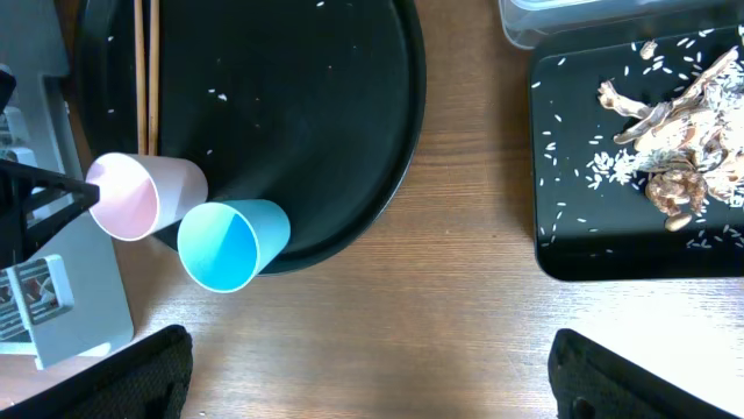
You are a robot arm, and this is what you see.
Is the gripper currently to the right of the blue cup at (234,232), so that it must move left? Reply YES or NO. YES
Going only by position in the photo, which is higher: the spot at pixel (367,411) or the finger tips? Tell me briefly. The finger tips are higher in the photo.
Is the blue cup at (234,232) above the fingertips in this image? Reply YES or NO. YES.
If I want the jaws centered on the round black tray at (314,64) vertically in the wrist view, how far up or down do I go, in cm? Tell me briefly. Approximately 4.8 cm up.
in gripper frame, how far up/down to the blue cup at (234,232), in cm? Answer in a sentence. It's 10.3 cm down in the gripper's frame.
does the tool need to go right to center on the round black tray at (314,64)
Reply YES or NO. NO
